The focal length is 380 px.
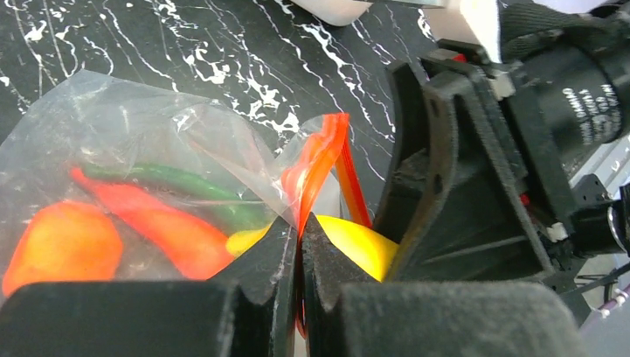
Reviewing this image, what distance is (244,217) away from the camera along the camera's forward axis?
0.263 metres

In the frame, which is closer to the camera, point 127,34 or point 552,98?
point 552,98

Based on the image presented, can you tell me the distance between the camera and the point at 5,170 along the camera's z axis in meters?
0.267

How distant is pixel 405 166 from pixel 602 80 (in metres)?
0.097

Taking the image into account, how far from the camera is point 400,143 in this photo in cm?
21.4

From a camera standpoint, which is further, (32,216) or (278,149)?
(278,149)

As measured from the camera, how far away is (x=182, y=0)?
362 mm

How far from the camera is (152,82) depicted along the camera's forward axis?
13.01 inches

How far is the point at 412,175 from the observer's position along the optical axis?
0.215m

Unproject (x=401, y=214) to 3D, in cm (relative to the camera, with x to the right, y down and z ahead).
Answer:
(5.0, 2.1, 22.3)

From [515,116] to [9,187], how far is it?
322 mm

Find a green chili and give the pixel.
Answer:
[180,183]

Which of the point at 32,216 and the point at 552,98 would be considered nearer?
the point at 552,98

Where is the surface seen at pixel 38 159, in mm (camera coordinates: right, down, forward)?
(-202, -14, 268)

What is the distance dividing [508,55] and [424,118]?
0.051 metres

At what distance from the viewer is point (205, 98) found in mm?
346

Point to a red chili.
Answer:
(159, 219)

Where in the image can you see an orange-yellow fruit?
(63,243)

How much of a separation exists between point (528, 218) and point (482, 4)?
88 millimetres

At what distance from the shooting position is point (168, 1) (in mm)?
356
